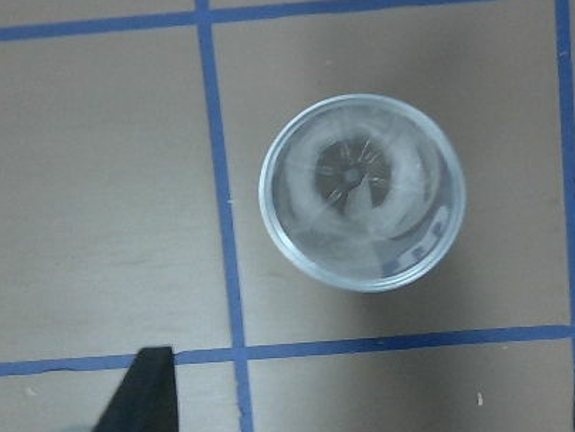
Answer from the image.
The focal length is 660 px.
> Depth reading at pixel 347,327? Reply in plain English.
Seen from the camera, pixel 347,327 lies at a depth of 46.7 cm.
> Depth reading at pixel 141,337? Reply in plain English.
Seen from the camera, pixel 141,337 lies at a depth of 48.0 cm.
> Depth reading at pixel 365,373? Reply in plain English.
Seen from the camera, pixel 365,373 lies at a depth of 47.1 cm.
